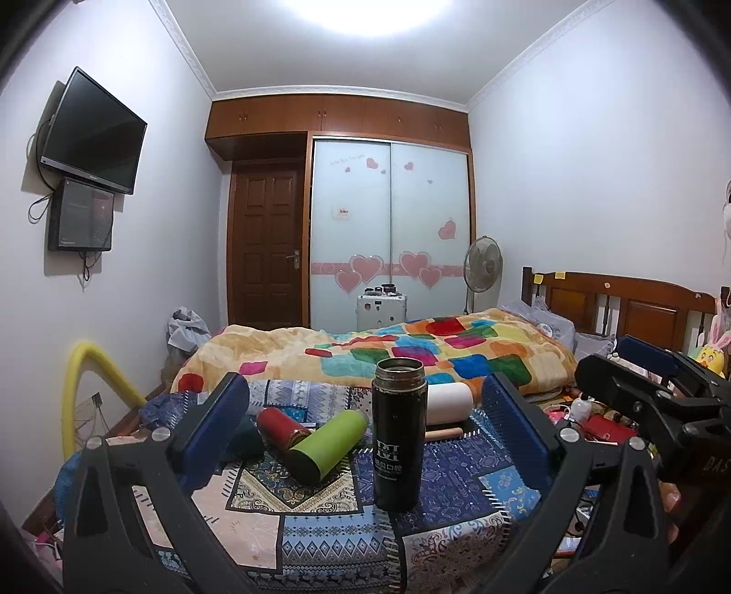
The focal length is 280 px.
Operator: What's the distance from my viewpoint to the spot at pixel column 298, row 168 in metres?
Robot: approximately 2.78 meters
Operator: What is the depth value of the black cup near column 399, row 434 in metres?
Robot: approximately 0.27 meters
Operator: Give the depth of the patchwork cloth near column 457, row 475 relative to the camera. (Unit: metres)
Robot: approximately 0.35 meters
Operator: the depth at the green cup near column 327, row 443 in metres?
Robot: approximately 0.38 meters
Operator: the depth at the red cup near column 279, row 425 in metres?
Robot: approximately 0.42 meters
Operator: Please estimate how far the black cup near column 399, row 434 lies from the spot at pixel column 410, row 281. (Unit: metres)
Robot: approximately 2.23 meters
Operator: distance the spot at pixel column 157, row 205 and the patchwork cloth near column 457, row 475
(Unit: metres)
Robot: approximately 2.08 meters
